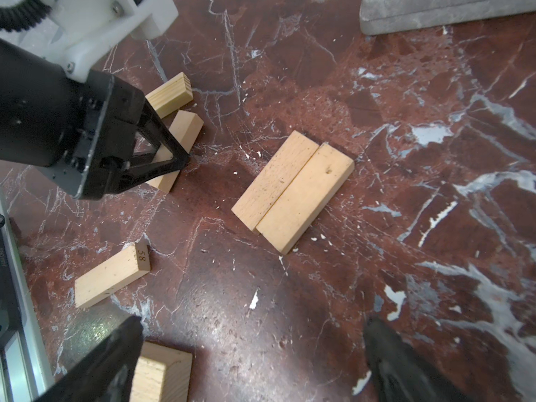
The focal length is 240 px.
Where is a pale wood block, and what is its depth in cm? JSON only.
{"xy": [127, 264], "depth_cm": 20.7}
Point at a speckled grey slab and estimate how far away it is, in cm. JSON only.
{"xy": [405, 3], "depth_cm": 16.7}
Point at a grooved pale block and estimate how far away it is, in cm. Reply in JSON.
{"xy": [163, 365], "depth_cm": 15.1}
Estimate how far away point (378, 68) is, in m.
0.188
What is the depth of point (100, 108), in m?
0.127
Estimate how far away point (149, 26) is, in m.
0.162
